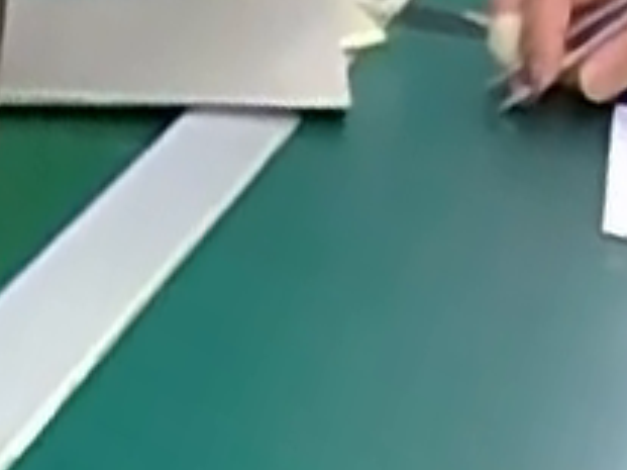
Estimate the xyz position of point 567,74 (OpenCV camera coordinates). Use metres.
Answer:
(0.106, -0.067, 0.814)

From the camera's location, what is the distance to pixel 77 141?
2.466ft

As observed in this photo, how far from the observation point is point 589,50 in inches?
31.80

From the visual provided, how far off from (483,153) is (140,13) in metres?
0.184

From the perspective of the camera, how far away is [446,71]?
0.861 metres

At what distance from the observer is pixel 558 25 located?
32.07 inches

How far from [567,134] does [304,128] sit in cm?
11.4

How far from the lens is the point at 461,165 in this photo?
2.505ft

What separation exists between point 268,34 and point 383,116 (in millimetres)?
104

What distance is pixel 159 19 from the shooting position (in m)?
0.869

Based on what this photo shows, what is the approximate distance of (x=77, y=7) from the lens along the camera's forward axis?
2.862 feet

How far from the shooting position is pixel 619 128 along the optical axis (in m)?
0.825

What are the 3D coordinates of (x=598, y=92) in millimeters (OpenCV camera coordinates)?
(118, -59, 816)

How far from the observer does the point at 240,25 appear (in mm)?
870

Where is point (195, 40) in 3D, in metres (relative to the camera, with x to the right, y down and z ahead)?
(-0.053, -0.086, 0.877)
